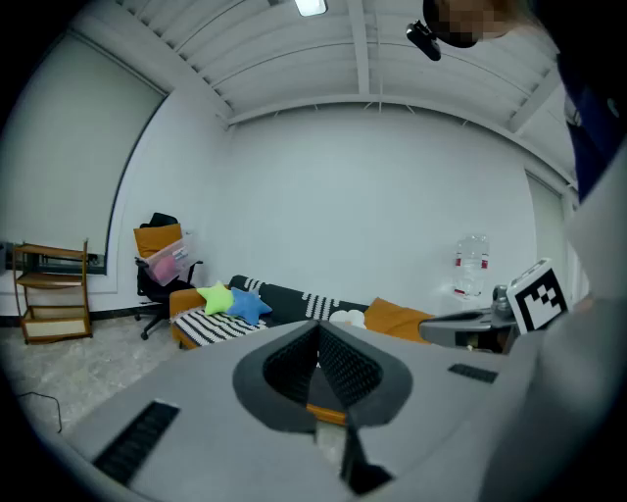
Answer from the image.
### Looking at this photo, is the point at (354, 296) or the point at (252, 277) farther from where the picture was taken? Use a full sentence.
Seen from the camera, of the point at (354, 296) and the point at (252, 277) the further one is the point at (252, 277).

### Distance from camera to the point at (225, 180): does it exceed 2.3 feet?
Yep.

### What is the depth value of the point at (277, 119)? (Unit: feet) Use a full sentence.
Seen from the camera, the point at (277, 119) lies at a depth of 5.1 feet.

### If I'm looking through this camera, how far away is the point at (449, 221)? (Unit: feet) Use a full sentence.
The camera is separated from the point at (449, 221) by 3.3 feet.

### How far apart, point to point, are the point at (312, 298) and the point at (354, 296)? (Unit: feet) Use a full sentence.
Between the point at (312, 298) and the point at (354, 296), the distance is 1.1 feet.

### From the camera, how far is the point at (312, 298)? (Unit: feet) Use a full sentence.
The point at (312, 298) has a depth from the camera of 3.9 feet.

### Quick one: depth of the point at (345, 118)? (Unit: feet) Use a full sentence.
The image puts the point at (345, 118) at a depth of 4.4 feet.

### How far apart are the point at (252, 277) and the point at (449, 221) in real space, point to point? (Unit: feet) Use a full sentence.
Measured point to point, the point at (252, 277) and the point at (449, 221) are 6.2 feet apart.

